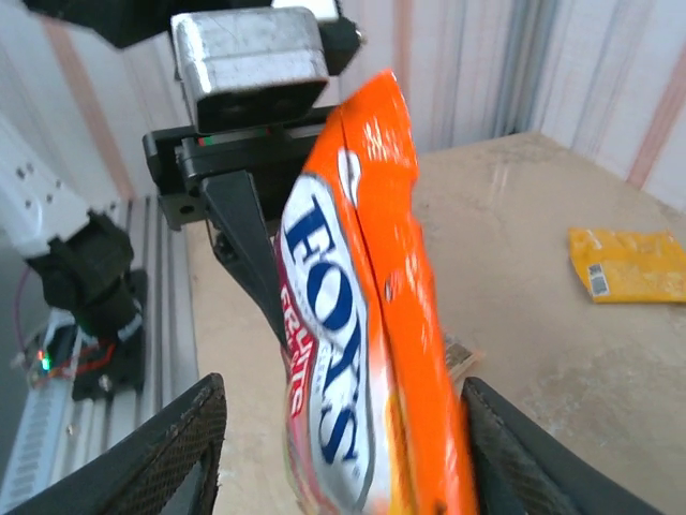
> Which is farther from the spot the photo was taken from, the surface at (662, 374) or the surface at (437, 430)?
The surface at (662, 374).
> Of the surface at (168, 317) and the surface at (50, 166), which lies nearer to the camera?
The surface at (168, 317).
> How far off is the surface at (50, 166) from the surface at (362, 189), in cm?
About 75.5 cm.
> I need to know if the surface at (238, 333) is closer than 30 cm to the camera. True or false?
False.
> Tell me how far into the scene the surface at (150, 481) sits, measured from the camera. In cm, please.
About 6.4 cm.
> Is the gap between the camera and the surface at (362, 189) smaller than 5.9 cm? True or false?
False.
